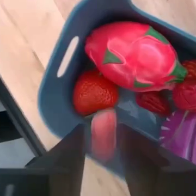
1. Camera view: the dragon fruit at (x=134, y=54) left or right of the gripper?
I'm going with right.
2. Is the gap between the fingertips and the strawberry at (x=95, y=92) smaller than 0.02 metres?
No.
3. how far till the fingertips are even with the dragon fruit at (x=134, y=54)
Looks like 2.1 centimetres.
